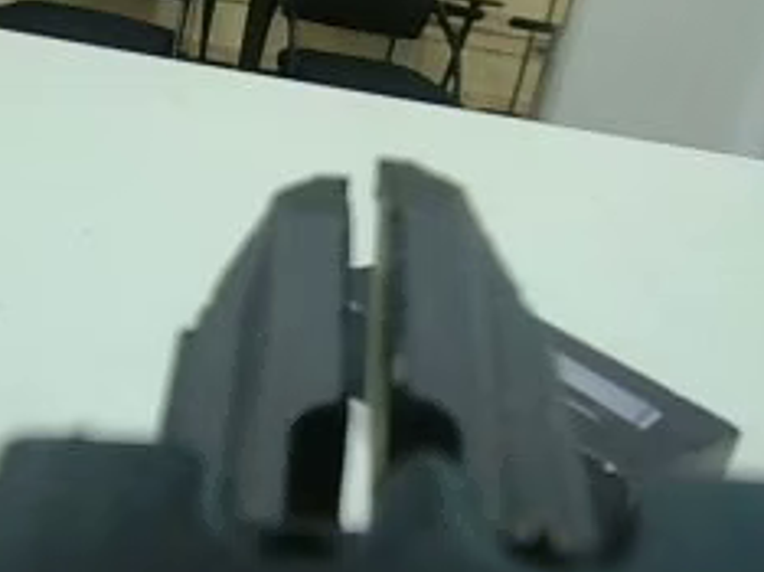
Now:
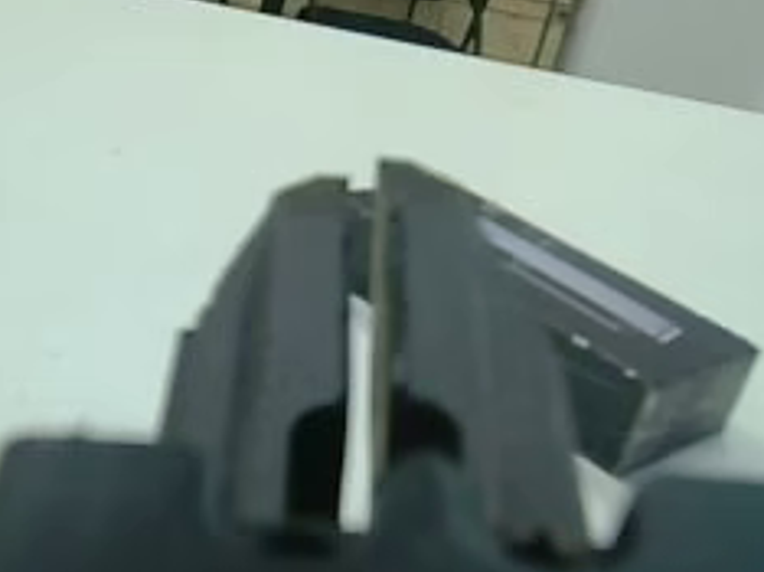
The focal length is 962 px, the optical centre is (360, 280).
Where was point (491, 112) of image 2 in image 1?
[467, 167]
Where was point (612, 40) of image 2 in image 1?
[585, 82]
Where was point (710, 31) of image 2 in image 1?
[686, 63]
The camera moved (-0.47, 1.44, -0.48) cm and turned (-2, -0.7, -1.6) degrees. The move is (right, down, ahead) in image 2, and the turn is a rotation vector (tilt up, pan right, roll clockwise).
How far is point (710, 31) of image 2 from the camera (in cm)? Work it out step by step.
Same point in image 1: (686, 63)
Lens distortion: small
With the camera's turn undone = (686, 63) rotated by (2, 0.7, 1.6) degrees = (708, 36)
Shift in y = 36 − 31 = 5 px, too small to triangulate
Depth ≈ 275.0 cm
